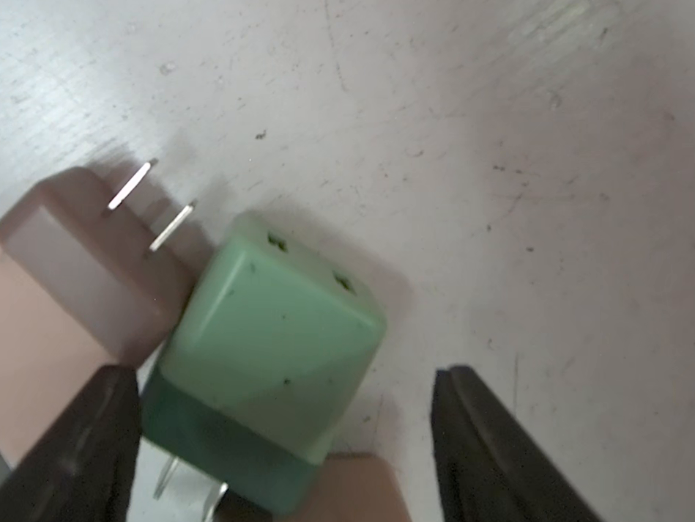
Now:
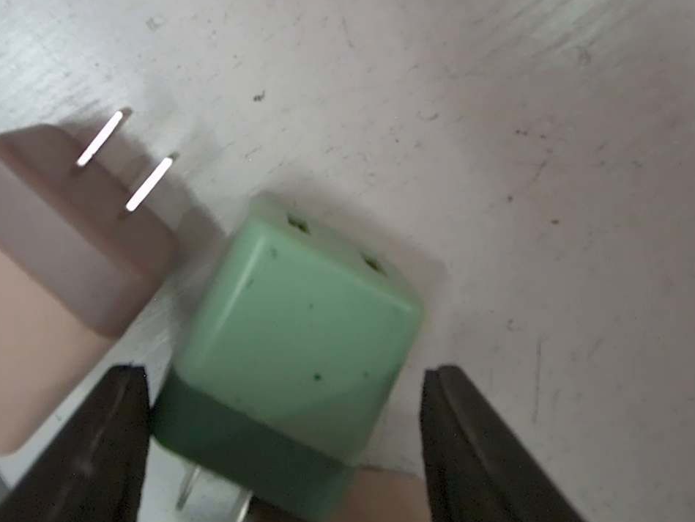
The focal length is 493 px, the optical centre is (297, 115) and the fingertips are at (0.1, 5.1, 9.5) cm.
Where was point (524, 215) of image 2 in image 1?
[502, 243]
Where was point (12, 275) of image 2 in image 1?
[47, 307]
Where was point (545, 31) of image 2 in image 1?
[520, 76]
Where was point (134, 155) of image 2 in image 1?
[156, 198]
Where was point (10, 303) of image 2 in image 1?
[45, 332]
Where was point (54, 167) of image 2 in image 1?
[87, 210]
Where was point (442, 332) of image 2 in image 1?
[419, 349]
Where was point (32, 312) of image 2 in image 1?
[64, 341]
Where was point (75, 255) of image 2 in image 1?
[104, 291]
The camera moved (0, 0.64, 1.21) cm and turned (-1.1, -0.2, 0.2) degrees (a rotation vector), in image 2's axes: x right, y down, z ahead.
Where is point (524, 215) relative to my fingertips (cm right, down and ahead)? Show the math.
Match in image 1: (502, 243)
Lens distortion: small
With the camera's turn undone = (502, 243) rotated by (1.1, 0.2, -0.2) degrees = (503, 232)
Disparity in x = 503 − 524 = -21 px
Pixels from centre = 503 − 297 = 206 px
Depth = (focal length × move right − pixels from centre × move ahead) / disparity = (493 × 0 − 206 × 1.21) / (-21) = (0 − 249.26) / (-21) = -249.26 / (-21) = 11.9 cm
Right of the camera = (x − centre x) × depth / focal length = (524 − 297) × 11.9 / 493 = 5.5 cm
Down from the camera = (y − centre y) × depth / focal length = (215 − 115) × 11.9 / 493 = 2.4 cm
Offset = (right, down, depth) − fingertips = (5.5, 2.4, 11.9) − (0.1, 5.1, 9.5) = (5.4, -2.7, 2.4) cm
If I closed now, would that point be between the fingertips? no
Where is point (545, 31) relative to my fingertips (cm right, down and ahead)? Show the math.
Match in image 1: (520, 76)
Lens distortion: small, but non-square pixels can throw off triangulation
Estimated depth ≈ 11.8 cm
Right of the camera = (x − centre x) × depth / focal length = (545 − 297) × 11.8 / 493 = 5.9 cm
Down from the camera = (y − centre y) × depth / focal length = (31 − 115) × 11.8 / 493 = -2.0 cm
Offset = (right, down, depth) − fingertips = (5.9, -2.0, 11.8) − (0.1, 5.1, 9.5) = (5.8, -7.1, 2.3) cm
If I closed now, would that point be between the fingertips? no
